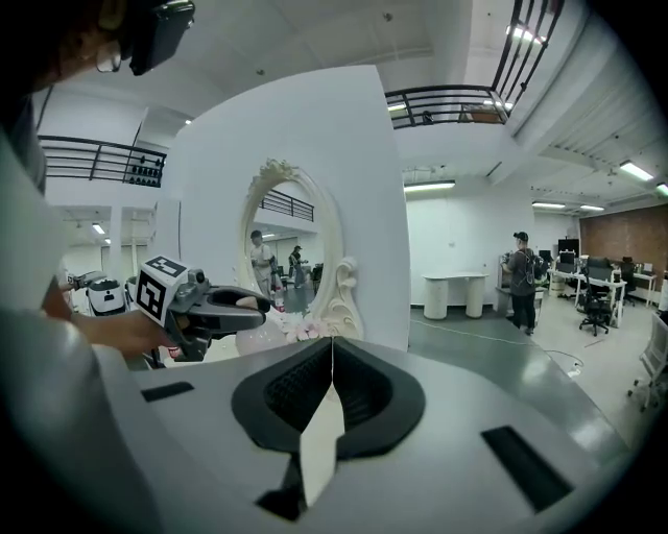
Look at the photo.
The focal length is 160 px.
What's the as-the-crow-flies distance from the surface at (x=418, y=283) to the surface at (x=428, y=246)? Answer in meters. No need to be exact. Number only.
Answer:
0.7
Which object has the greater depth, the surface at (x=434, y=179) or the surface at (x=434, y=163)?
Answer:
surface at (x=434, y=179)
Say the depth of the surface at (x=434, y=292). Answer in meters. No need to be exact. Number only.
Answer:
2.3
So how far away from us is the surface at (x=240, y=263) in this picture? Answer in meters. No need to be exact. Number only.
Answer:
0.7
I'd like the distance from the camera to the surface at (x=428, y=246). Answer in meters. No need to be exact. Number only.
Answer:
2.7
